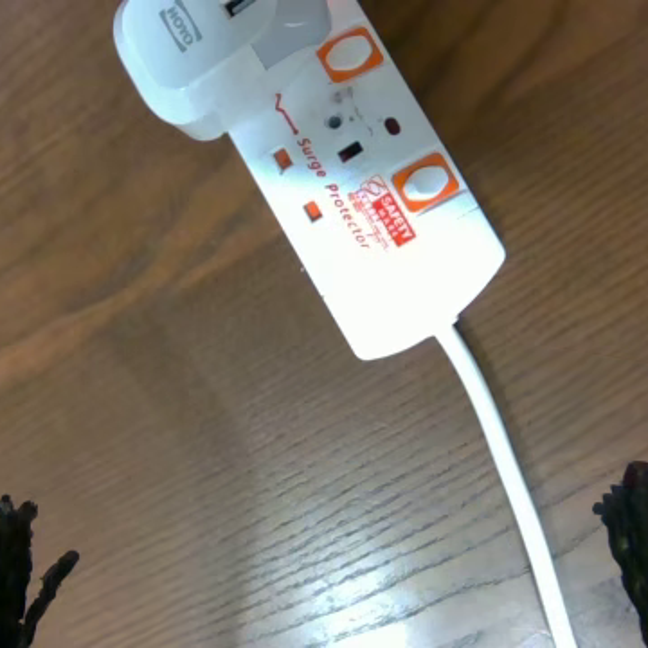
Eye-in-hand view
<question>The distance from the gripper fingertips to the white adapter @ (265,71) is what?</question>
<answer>0.147m</answer>
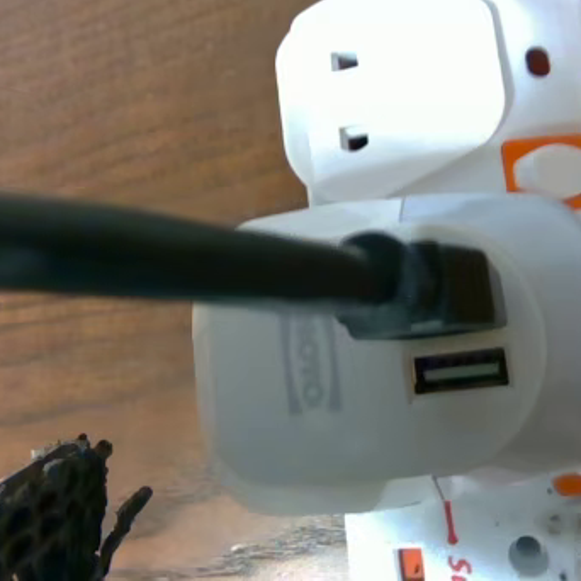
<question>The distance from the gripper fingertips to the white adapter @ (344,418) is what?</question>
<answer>0.020m</answer>
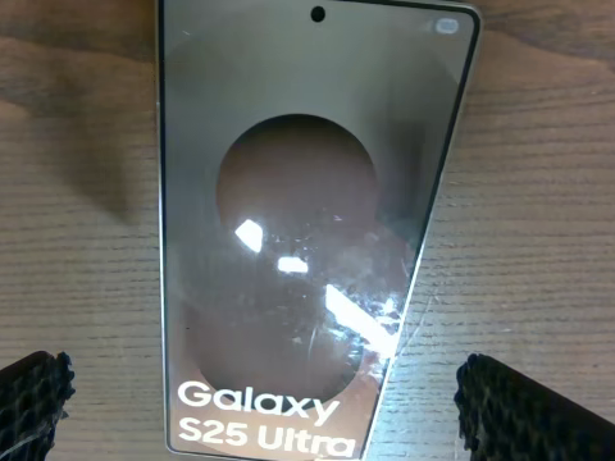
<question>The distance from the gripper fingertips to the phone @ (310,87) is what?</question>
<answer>0.071m</answer>
